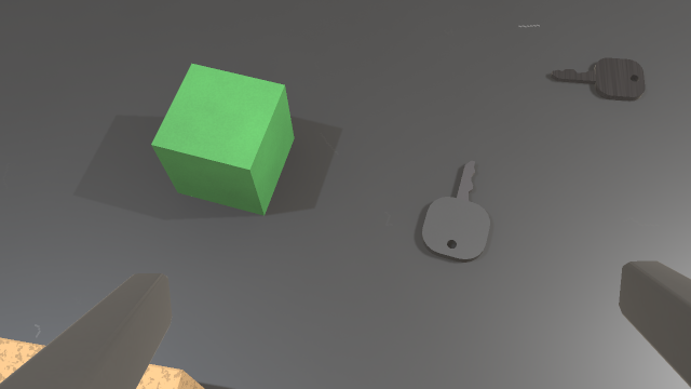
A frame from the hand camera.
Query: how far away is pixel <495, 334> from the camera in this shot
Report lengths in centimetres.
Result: Around 25.6cm
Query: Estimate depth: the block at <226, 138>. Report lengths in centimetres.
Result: Around 25.2cm
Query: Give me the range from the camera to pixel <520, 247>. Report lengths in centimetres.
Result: Around 27.2cm
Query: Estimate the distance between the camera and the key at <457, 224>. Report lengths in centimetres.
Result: Around 27.4cm
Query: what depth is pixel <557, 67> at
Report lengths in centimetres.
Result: Around 31.4cm
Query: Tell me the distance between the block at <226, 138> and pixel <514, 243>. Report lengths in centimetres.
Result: Around 12.7cm
